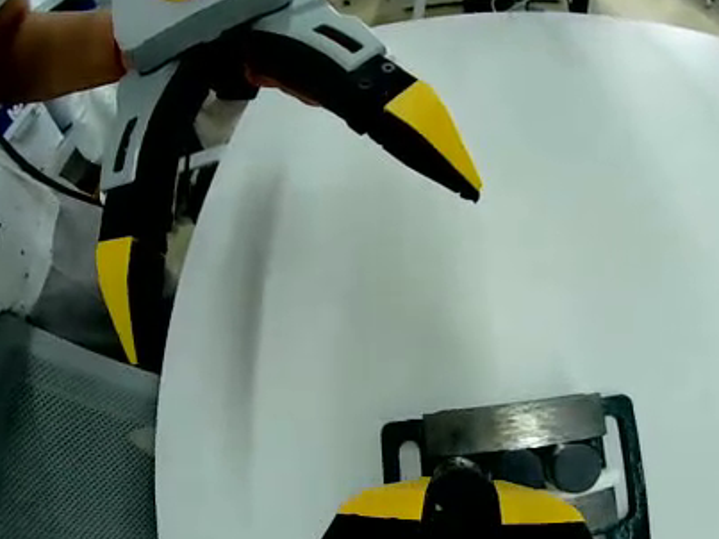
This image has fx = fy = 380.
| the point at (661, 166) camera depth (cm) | 22.3 |
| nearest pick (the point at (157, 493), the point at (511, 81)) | point at (157, 493) |
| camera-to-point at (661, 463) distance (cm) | 13.4 |
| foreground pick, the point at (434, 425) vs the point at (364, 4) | point at (434, 425) |
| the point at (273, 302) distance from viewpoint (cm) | 26.6 |
